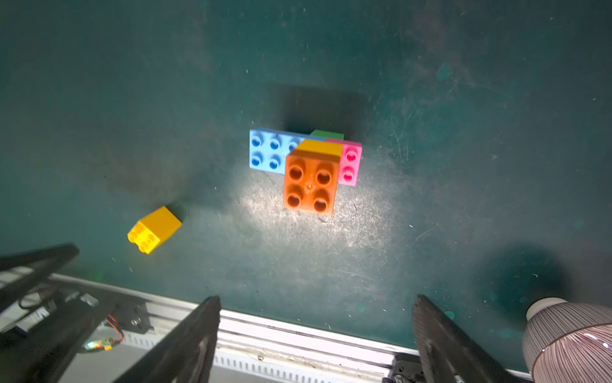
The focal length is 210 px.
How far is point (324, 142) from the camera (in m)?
0.167
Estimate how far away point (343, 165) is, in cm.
18.3
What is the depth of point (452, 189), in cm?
23.1
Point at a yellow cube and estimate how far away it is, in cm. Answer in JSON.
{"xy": [319, 146], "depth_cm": 15.4}
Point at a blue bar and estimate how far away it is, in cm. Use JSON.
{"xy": [267, 150], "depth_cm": 19.0}
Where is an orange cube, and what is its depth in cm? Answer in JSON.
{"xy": [310, 185], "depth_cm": 12.9}
